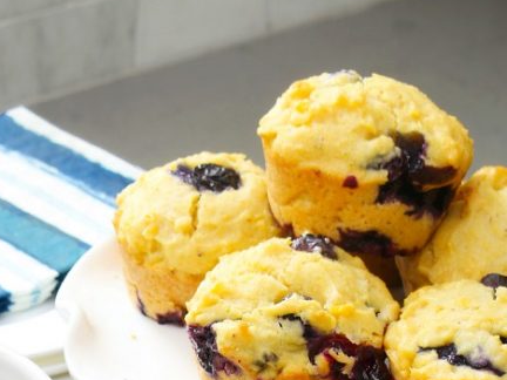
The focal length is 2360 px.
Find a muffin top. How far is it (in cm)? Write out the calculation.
Pixel: (366, 129)
Opposite edges: (268, 113), (472, 148)
Apparent size = sqrt((472 - 268)**2 + (148 - 113)**2) = 207 px
Actual size ~ 7.1 cm
Depth = focal length * actual size / apparent size = 2360 * 7.1 / 207 = 80.9 cm
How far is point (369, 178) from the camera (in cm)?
79.8
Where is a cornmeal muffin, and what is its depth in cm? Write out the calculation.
Pixel: (290, 333)
Opposite edges: (191, 343), (396, 317)
Apparent size = sqrt((396 - 191)**2 + (343 - 317)**2) = 207 px
Actual size ~ 6.8 cm
Depth = focal length * actual size / apparent size = 2360 * 6.8 / 207 = 77.5 cm
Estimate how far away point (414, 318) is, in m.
0.785
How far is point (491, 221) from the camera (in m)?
0.808
